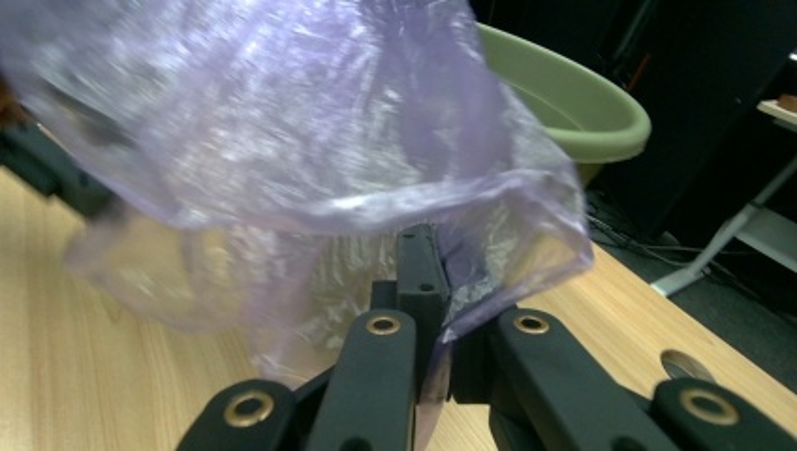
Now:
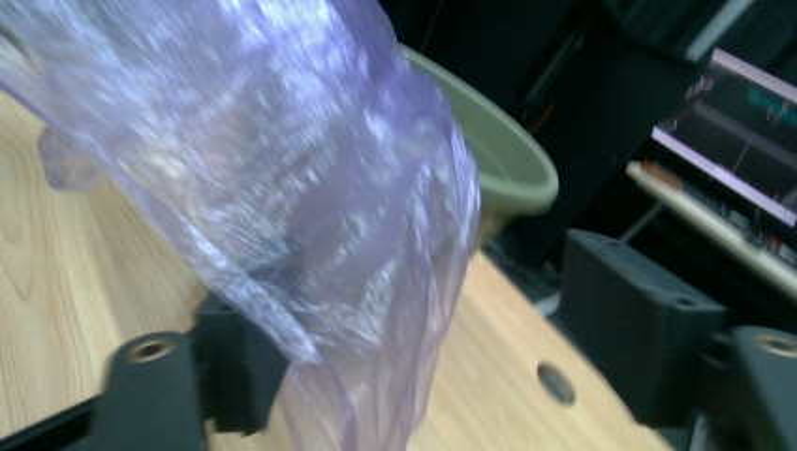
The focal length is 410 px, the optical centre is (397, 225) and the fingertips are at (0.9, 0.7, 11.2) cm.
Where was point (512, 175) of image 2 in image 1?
[591, 126]
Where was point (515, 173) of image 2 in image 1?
[596, 124]
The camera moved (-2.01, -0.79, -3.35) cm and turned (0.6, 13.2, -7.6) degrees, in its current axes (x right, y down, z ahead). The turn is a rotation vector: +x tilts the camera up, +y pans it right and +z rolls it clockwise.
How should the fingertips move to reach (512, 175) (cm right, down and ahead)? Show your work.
Match in image 1: (591, 126)
Lens distortion: small
With the camera's turn undone = (591, 126) rotated by (-0.6, -13.2, 7.6) degrees = (495, 157)
Shift in y = 157 - 175 = -18 px
Pixels from centre = 157 - 225 = -68 px
Depth = (focal length * move down - pixels from centre * move ahead) / shift = (410 * (-0.79) - (-68) * (-3.35)) / (-18) = (-323.9 - 227.8) / (-18) = -551.7 / (-18) = 30.7 cm
Right of the camera = (x - centre x) * depth / focal length = (512 - 397) * 30.7 / 410 = 8.6 cm
Down from the camera = (y - centre y) * depth / focal length = (175 - 225) * 30.7 / 410 = -3.7 cm
From the fingertips = (right, down, depth) - fingertips = (8.6, -3.7, 30.7) - (0.9, 0.7, 11.2) = (7.7, -4.4, 19.5) cm
Is that point where the fingertips would close? no
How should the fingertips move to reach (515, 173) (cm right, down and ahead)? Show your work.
Match in image 1: (596, 124)
Lens distortion: small
With the camera's turn undone = (596, 124) rotated by (-0.6, -13.2, 7.6) degrees = (499, 155)
Shift in y = 155 - 173 = -18 px
Pixels from centre = 155 - 225 = -70 px
Depth = (focal length * move down - pixels from centre * move ahead) / shift = (410 * (-0.79) - (-70) * (-3.35)) / (-18) = (-323.9 - 234.5) / (-18) = -558.4 / (-18) = 31.0 cm
Right of the camera = (x - centre x) * depth / focal length = (515 - 397) * 31.0 / 410 = 8.9 cm
Down from the camera = (y - centre y) * depth / focal length = (173 - 225) * 31.0 / 410 = -3.9 cm
From the fingertips = (right, down, depth) - fingertips = (8.9, -3.9, 31.0) - (0.9, 0.7, 11.2) = (8.0, -4.6, 19.8) cm
Is that point where the fingertips would close? no
